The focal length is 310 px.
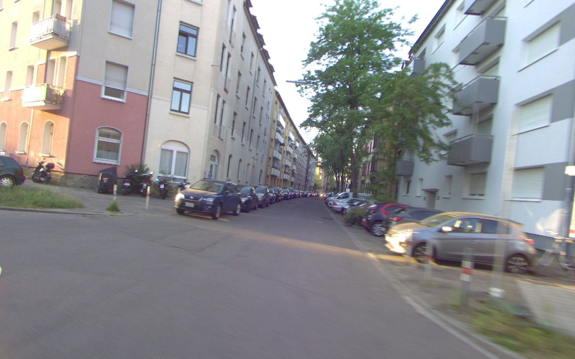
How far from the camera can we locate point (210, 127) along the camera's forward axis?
20544 millimetres

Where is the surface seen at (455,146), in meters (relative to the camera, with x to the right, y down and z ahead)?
(9.31, -1.75, 17.05)

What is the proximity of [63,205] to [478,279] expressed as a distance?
12291 millimetres

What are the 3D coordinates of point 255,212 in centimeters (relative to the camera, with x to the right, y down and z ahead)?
(-187, 191, 1812)

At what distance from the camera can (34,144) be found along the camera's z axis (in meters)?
19.6

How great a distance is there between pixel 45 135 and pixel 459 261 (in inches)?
869

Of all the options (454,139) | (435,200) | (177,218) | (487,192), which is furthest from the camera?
(435,200)

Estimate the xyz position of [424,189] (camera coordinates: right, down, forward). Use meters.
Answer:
(10.30, 0.76, 23.01)

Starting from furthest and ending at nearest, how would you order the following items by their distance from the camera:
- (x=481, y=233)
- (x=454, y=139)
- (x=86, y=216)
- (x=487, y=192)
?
(x=454, y=139) > (x=487, y=192) > (x=86, y=216) > (x=481, y=233)

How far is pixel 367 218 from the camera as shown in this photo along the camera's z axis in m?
13.7

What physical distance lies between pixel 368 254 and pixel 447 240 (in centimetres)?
221

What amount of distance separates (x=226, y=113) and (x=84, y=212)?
1523 cm

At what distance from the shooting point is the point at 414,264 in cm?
795

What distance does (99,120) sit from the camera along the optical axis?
57.2 feet

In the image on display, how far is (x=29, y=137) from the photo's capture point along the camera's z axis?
65.5 ft

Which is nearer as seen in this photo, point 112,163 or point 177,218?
point 177,218

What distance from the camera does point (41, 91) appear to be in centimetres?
1709

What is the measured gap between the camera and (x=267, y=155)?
44.7 m

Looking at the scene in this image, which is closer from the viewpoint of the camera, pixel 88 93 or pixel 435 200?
pixel 88 93

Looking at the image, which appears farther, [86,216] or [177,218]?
[177,218]

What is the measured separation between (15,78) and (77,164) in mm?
10614

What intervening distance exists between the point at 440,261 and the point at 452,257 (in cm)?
92

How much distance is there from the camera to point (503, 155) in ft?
46.6
